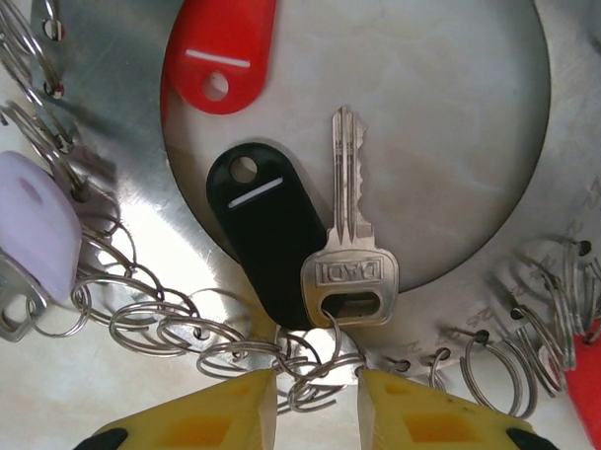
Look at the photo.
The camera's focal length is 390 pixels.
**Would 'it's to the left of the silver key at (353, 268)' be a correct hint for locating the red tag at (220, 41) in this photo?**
Yes

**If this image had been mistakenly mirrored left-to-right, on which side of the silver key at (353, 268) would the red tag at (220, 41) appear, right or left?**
Right

